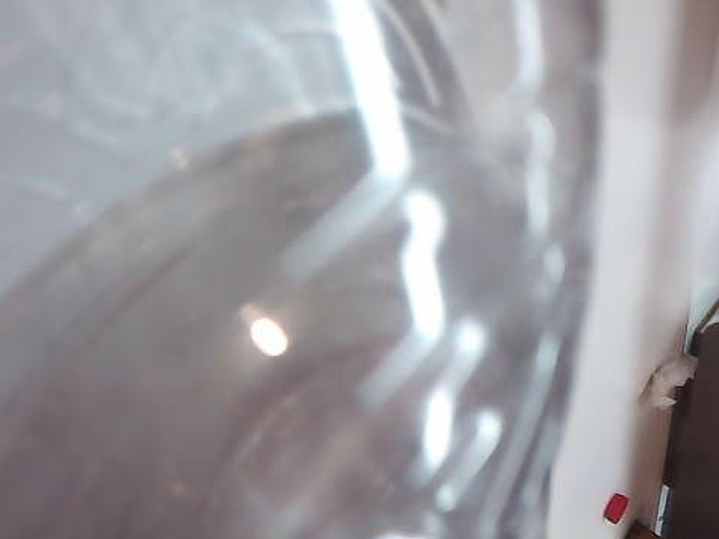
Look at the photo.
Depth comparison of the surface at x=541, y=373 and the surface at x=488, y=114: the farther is the surface at x=541, y=373.
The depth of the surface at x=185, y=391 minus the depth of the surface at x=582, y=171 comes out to -6.4 in.
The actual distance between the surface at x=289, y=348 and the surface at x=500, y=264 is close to 5.8 in.
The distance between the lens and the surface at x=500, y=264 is 14.3 in.
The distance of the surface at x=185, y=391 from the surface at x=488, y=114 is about 7.0 in.
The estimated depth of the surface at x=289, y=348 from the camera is 10.3 in.
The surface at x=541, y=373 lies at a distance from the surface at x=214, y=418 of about 10.9 in.
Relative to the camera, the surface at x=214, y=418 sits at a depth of 9.7 in.
